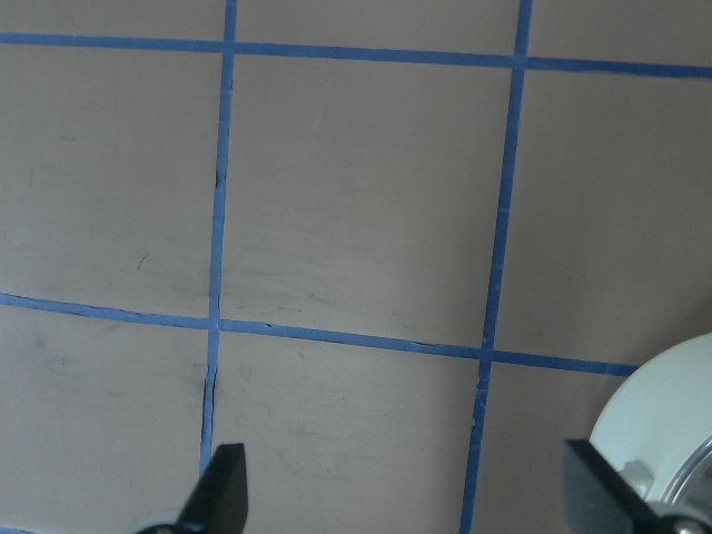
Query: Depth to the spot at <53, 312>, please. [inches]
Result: 19.0 in
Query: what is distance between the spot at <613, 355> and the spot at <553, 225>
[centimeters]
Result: 11.8 cm
